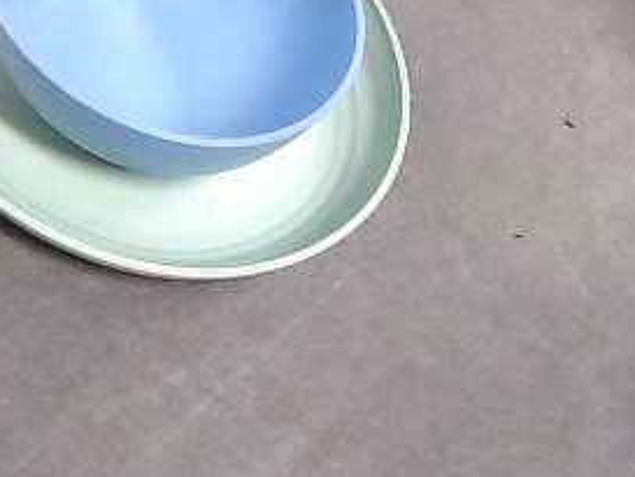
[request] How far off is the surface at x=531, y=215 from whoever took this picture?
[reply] roughly 18.3 in
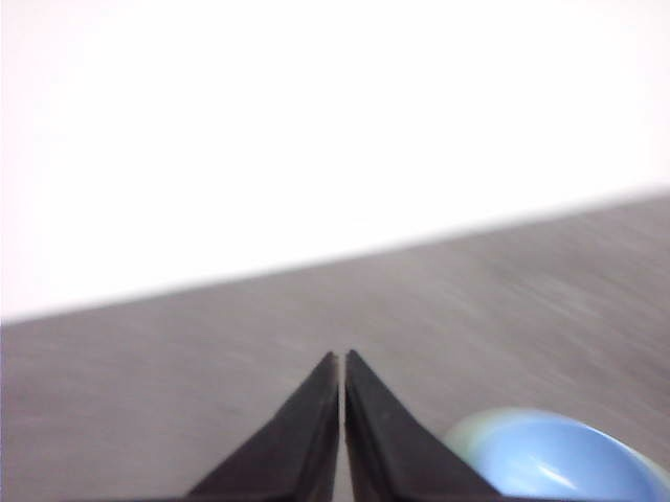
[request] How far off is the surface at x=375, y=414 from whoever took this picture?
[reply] roughly 3.5 in
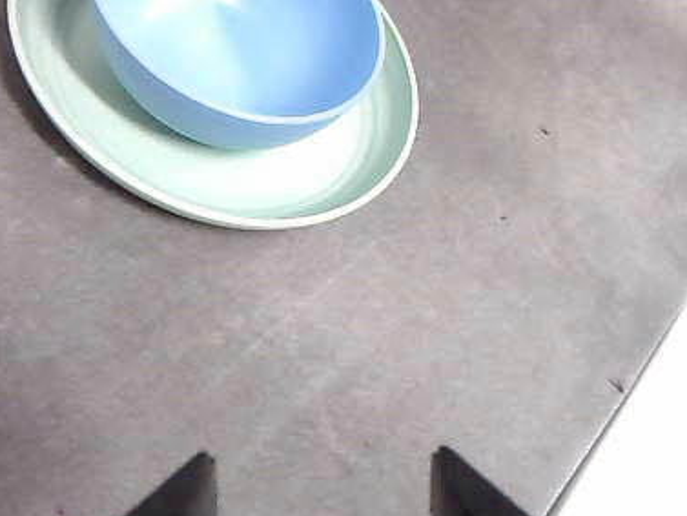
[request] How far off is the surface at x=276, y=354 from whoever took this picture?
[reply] roughly 14.1 in
